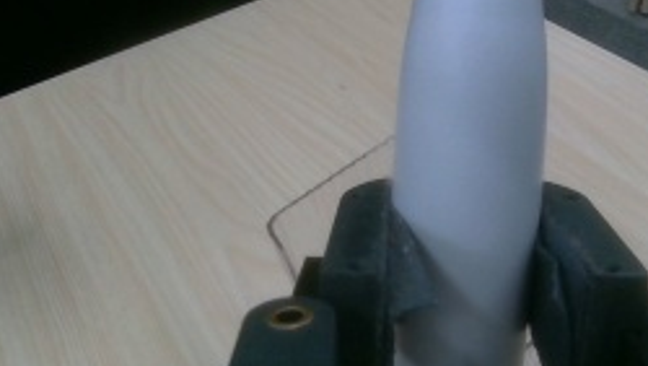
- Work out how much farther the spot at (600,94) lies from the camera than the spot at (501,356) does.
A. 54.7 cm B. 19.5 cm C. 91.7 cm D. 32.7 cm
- D. 32.7 cm
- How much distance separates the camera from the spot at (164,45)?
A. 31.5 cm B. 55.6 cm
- B. 55.6 cm
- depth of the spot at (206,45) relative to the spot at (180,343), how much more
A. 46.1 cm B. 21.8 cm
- B. 21.8 cm
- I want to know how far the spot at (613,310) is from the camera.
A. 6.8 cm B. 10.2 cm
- A. 6.8 cm
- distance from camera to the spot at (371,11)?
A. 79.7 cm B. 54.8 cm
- B. 54.8 cm
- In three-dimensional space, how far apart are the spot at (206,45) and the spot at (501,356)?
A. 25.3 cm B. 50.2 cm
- B. 50.2 cm
